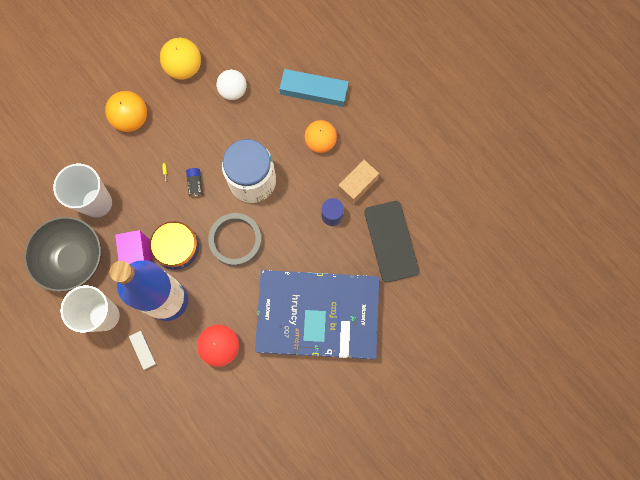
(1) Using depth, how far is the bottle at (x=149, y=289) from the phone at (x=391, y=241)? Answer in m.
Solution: The phone at (x=391, y=241) lies at a distance from the bottle at (x=149, y=289) of about 0.46 meters.
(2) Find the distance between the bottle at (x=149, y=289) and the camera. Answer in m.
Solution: From the lens, the bottle at (x=149, y=289) is about 1.03 meters away.
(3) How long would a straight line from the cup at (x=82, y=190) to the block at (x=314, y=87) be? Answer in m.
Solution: Measured point to point, the cup at (x=82, y=190) and the block at (x=314, y=87) are 0.47 meters apart.
